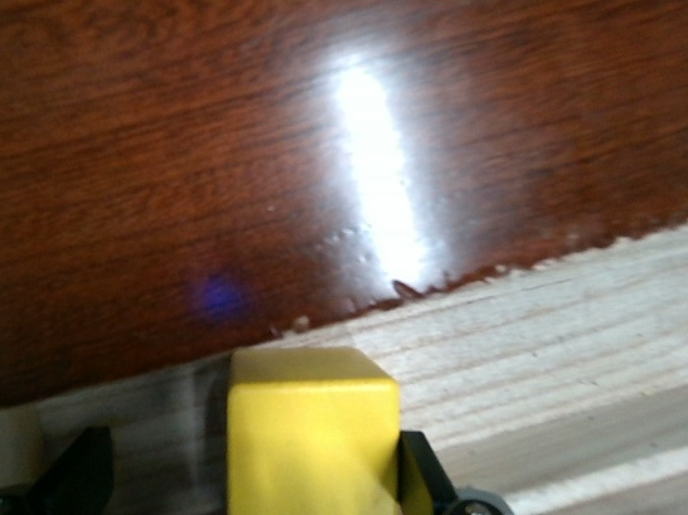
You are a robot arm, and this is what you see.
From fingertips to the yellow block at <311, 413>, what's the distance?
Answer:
Roughly 36 millimetres.
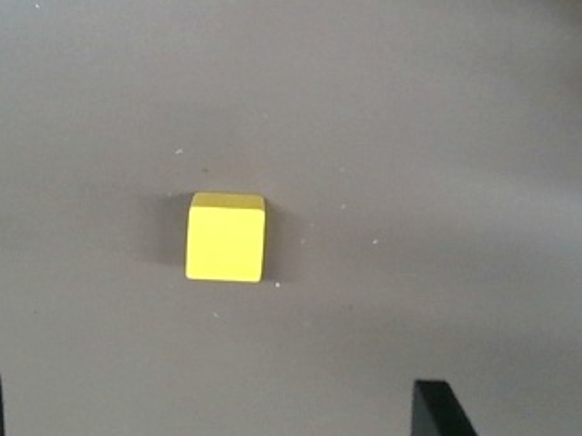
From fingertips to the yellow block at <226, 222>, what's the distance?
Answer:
Roughly 295 millimetres.
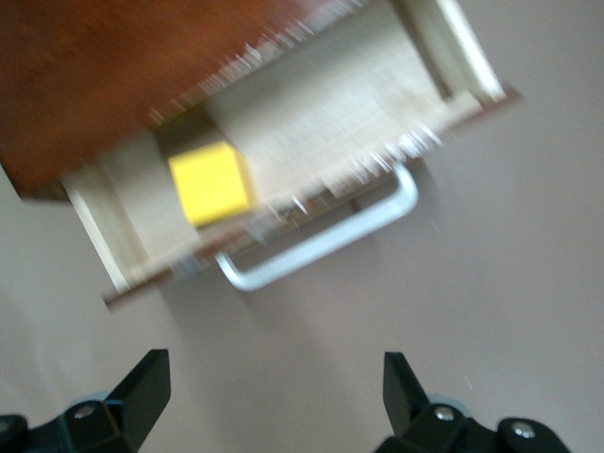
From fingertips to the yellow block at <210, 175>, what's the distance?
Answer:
Roughly 166 millimetres.
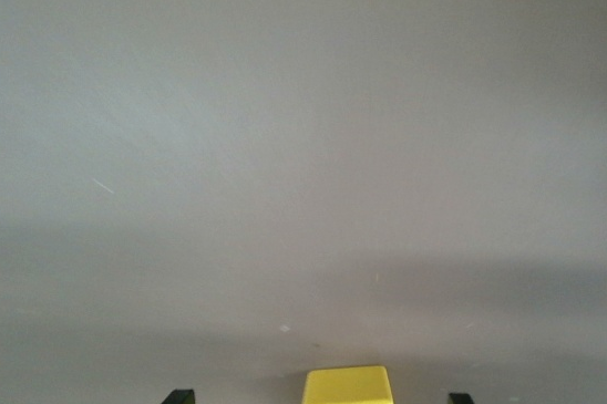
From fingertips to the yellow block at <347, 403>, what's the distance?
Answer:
Roughly 66 millimetres.
